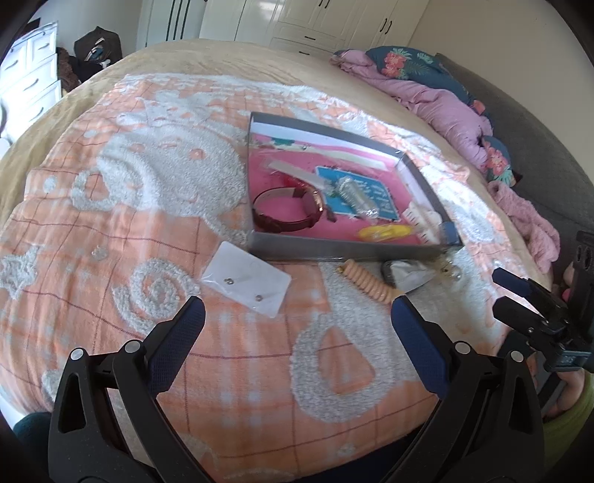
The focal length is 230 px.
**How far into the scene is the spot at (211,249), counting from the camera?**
18.8 centimetres, roughly.

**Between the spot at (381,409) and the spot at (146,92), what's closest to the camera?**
I'd say the spot at (381,409).

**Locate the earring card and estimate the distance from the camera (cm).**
(247,284), 16.8 centimetres

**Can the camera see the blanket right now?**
yes

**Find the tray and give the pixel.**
(333,250)

